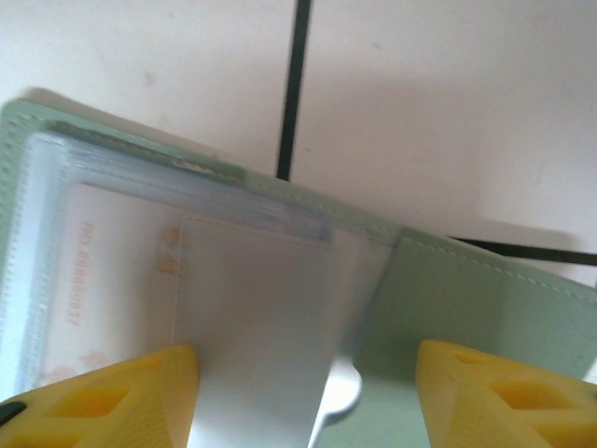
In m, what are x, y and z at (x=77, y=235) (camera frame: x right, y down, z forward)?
(-0.053, 0.002, 0.088)

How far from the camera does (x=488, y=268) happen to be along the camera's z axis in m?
0.10

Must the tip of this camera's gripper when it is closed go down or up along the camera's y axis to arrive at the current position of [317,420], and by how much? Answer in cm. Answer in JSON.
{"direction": "down", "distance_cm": 2.1}

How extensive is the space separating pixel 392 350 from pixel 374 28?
0.08 meters

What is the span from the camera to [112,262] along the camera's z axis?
0.292ft

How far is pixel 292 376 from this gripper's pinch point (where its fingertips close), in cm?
1.0

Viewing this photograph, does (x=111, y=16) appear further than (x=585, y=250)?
No

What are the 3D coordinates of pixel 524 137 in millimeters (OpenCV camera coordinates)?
(61, -24, 98)

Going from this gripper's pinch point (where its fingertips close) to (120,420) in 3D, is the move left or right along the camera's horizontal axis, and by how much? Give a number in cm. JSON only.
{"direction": "left", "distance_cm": 3.1}

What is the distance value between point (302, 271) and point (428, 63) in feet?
0.20

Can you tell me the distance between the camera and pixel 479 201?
0.10 m

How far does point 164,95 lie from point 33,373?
0.08m

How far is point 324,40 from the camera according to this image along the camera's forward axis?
90mm

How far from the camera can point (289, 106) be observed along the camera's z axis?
0.306 ft

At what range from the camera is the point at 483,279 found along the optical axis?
0.10 m

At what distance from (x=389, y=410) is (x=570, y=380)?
0.05 meters

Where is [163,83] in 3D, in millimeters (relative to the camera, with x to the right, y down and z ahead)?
(-33, -36, 90)

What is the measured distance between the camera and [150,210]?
0.09 meters

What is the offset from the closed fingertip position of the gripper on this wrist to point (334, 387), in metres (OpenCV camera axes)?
(0.008, 0.010, 0.009)

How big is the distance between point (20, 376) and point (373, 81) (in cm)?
12.1

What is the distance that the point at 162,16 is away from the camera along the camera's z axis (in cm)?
8.7

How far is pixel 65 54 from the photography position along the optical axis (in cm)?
8.8

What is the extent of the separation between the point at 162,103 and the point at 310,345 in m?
0.07
